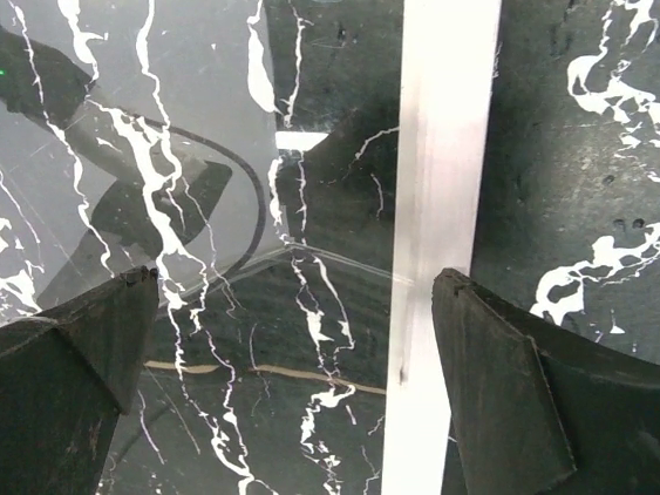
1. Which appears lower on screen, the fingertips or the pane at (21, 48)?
the fingertips
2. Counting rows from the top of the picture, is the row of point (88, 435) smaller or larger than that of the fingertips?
larger
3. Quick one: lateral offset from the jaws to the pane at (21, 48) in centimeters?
left by 10.3 cm
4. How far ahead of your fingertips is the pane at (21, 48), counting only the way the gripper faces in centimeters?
around 9.2 cm
